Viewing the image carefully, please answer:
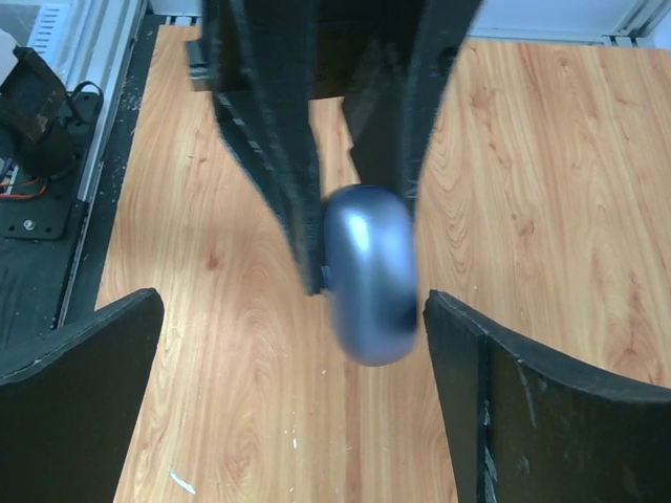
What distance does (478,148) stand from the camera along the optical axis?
1.835 ft

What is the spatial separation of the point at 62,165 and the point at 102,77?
0.496 ft

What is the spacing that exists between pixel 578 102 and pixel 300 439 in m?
0.54

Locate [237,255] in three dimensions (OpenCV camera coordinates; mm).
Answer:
(-106, 4, 480)

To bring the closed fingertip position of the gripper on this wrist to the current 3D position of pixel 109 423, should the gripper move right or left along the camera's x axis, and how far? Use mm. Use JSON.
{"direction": "left", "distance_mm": 40}

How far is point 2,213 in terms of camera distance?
467 millimetres

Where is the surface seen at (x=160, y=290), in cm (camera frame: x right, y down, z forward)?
(-18.2, 4.1, 45.8)

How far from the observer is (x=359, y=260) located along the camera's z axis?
0.462 ft

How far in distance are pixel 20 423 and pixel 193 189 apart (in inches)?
17.97

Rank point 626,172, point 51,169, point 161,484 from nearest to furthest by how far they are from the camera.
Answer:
point 161,484 → point 51,169 → point 626,172

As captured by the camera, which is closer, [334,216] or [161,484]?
[334,216]

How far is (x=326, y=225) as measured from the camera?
14.7cm

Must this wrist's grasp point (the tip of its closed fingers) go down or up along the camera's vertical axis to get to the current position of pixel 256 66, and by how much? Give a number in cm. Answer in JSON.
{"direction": "up", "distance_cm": 6.4}

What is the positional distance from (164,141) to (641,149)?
0.59m

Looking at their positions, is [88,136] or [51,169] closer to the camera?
[51,169]

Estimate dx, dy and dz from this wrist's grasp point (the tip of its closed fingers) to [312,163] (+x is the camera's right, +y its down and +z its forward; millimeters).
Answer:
(9, -44, -11)

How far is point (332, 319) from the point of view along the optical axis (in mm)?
158

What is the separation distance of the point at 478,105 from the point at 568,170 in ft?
0.44

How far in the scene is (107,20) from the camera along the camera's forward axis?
595 mm

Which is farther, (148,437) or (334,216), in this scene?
(148,437)

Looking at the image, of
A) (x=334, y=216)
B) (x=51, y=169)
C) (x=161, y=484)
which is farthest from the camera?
(x=51, y=169)

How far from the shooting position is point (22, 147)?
0.42 metres

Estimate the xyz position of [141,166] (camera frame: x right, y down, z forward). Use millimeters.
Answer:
(-228, -100, 512)

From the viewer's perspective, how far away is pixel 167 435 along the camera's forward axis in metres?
0.41

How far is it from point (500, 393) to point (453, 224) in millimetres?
442

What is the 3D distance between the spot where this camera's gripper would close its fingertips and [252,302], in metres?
0.32

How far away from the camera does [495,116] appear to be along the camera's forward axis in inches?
22.86
